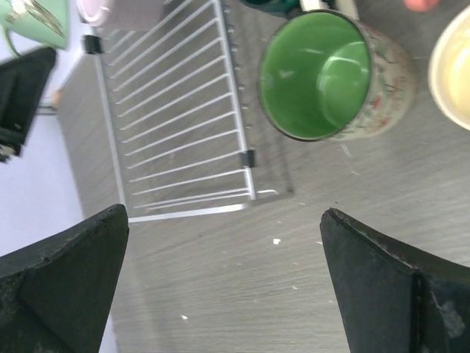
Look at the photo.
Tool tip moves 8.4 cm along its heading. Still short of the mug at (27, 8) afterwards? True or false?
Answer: True.
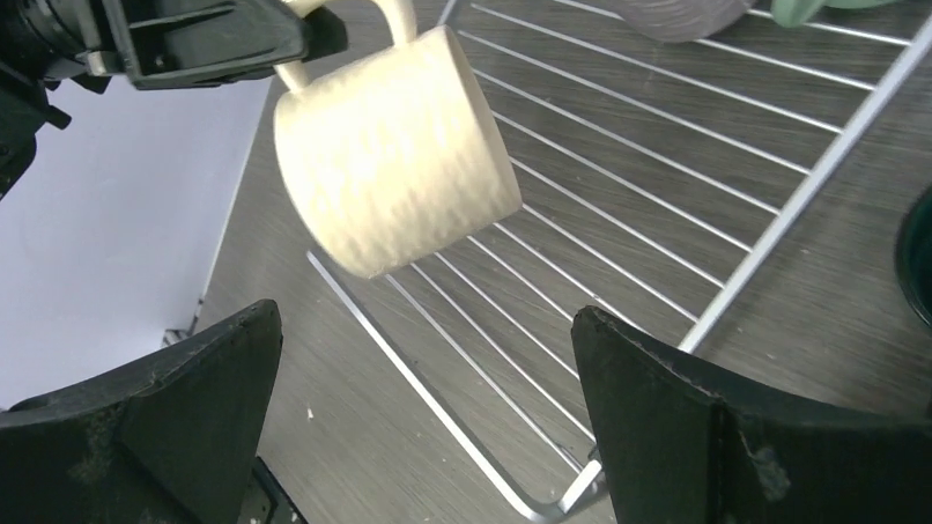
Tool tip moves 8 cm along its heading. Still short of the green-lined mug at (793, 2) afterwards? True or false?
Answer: True.
